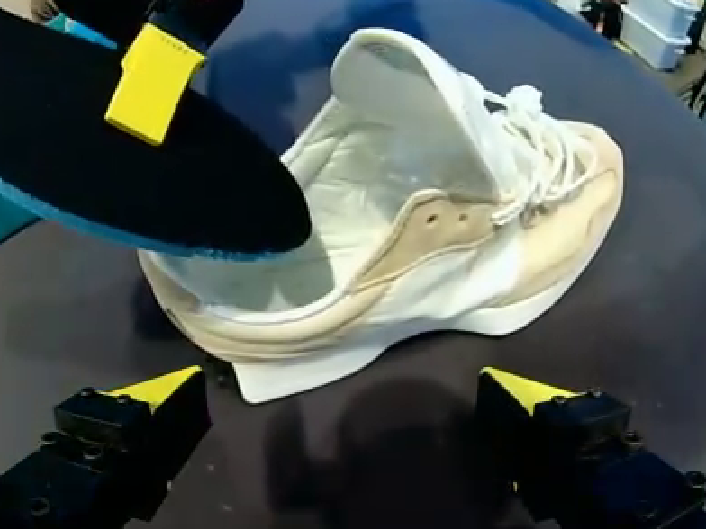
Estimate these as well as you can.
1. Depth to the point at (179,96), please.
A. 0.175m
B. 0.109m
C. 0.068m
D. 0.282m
B. 0.109m
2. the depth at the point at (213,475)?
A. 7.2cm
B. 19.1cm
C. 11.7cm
B. 19.1cm
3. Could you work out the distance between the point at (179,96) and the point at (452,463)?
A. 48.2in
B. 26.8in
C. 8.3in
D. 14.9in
C. 8.3in
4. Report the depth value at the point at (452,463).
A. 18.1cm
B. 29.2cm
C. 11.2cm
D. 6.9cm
A. 18.1cm
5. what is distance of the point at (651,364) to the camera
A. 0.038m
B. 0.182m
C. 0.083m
B. 0.182m
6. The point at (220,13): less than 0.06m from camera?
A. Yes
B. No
B. No
